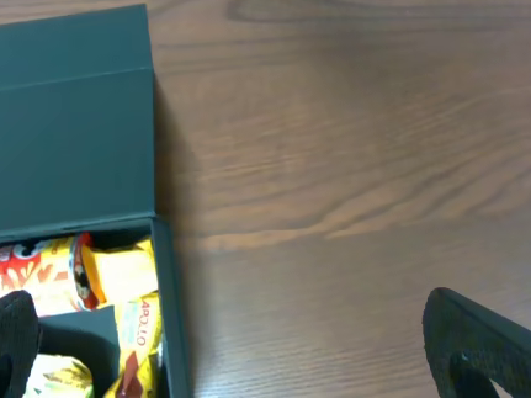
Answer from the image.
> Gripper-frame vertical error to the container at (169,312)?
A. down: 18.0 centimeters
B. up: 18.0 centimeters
A. down: 18.0 centimeters
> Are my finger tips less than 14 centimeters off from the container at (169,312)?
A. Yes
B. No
B. No
